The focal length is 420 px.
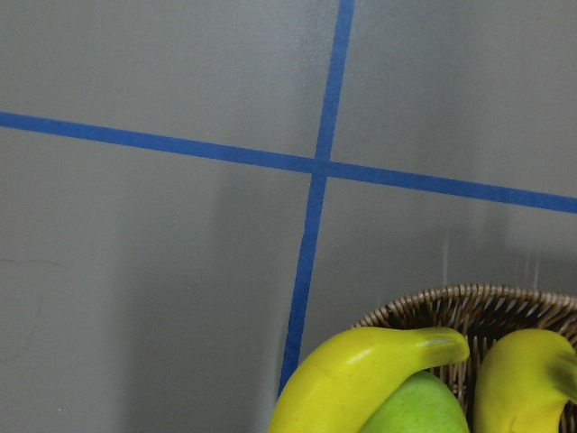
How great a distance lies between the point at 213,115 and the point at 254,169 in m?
0.044

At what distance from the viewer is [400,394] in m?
0.185

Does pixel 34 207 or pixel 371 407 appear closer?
pixel 371 407

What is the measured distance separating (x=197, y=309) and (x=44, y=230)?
114 millimetres

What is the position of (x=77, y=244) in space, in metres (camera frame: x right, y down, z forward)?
(-0.138, 0.019, 0.271)

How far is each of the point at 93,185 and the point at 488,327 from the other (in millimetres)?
256

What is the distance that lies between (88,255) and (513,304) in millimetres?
256

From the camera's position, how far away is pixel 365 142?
26.4cm

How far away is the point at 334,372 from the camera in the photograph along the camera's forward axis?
17.9cm

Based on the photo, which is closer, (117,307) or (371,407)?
(371,407)

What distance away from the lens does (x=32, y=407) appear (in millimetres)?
271

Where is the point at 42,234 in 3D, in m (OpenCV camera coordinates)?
(-0.161, 0.013, 0.272)

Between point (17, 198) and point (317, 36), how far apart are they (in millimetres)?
223

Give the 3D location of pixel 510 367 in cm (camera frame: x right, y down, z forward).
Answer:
(10.4, 7.2, 19.4)

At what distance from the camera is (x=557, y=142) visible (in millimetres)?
260

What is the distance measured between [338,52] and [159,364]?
0.231 meters

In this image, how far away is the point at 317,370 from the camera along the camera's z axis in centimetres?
18.2

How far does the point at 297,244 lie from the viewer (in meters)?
0.265

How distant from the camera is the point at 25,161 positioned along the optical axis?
273 mm

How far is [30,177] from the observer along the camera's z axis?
10.74 inches

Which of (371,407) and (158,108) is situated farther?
(158,108)
